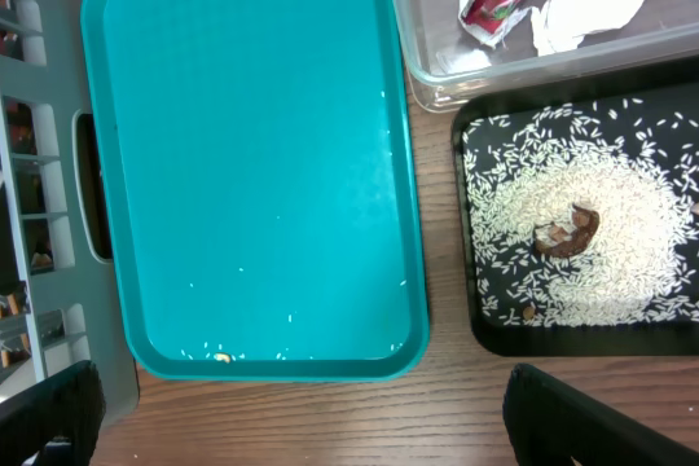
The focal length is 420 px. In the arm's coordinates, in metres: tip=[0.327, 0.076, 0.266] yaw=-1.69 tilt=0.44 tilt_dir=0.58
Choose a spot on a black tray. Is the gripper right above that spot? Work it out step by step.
Black tray: pixel (681, 337)
Where the gripper would land: (396, 244)
Offset right in the image ≈ 0.199 m
Offset up in the image ≈ -0.056 m
Image right, in the arm's axes = (cos(yaw), sin(yaw)) = (cos(-1.69), sin(-1.69)) = (-0.119, -0.993)
Image up, in the arm's axes = (-sin(yaw), cos(yaw)) = (0.993, -0.119)
Move = offset right × image right + offset up × image up = 0.199 × (-0.119, -0.993) + (-0.056) × (0.993, -0.119) = (-0.079, -0.191) m
Target = tip + move = (0.327, 0.076) + (-0.079, -0.191) = (0.248, -0.115) m
Distance to move = √((-0.079)² + (-0.191)²) = 0.207 m
Lined up (within 0.02 m)? 0.207 ≥ 0.02, so no
